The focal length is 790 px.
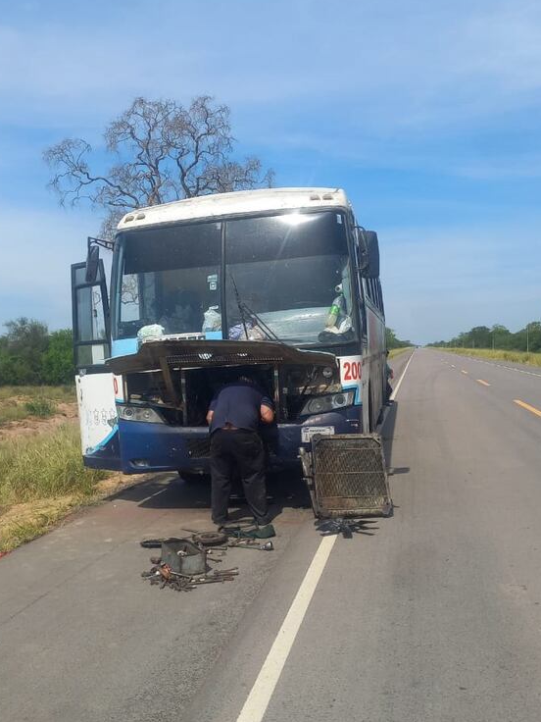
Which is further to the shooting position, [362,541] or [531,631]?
[362,541]

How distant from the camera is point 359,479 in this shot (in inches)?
330

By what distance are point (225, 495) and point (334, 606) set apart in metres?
2.71

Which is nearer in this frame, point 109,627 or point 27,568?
point 109,627

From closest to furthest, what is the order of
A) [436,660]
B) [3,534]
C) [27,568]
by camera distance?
[436,660] → [27,568] → [3,534]

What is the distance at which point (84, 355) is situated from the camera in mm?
9783

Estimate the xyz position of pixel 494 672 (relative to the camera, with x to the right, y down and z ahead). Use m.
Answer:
(1.24, 1.73, 4.34)

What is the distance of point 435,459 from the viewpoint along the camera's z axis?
1181 cm

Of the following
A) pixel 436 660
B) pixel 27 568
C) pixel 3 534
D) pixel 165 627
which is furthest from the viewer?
pixel 3 534

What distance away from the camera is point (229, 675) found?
447 cm

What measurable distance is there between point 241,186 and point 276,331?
1780 cm

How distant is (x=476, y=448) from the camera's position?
1276cm

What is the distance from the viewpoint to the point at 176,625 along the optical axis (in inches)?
212

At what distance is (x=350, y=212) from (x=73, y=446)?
652 cm

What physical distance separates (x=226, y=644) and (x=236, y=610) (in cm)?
64

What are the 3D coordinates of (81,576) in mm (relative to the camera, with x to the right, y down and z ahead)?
(-1600, 1825, 6725)

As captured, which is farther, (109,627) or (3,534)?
(3,534)

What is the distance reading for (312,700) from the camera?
4105 millimetres

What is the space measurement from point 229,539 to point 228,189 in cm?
1874

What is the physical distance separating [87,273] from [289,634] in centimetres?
588

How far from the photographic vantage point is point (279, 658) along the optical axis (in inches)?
183

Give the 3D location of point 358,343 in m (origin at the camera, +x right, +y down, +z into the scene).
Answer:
(0.96, -0.19, 8.71)

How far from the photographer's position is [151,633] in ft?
17.3
